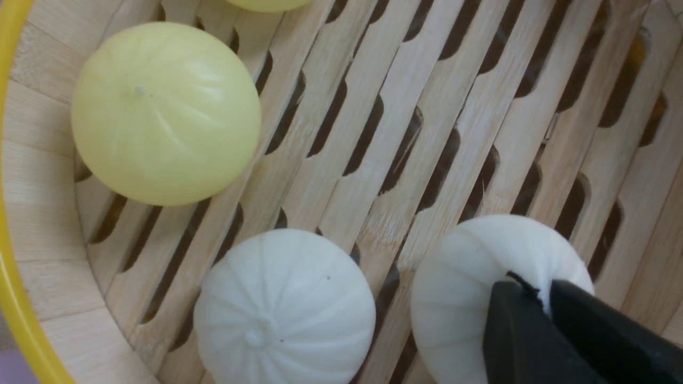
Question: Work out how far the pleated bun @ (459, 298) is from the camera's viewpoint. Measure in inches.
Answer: 5.0 inches

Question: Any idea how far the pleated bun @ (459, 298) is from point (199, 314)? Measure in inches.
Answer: 2.7 inches

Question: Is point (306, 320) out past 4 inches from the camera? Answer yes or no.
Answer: yes

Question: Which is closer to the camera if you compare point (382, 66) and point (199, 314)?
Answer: point (199, 314)

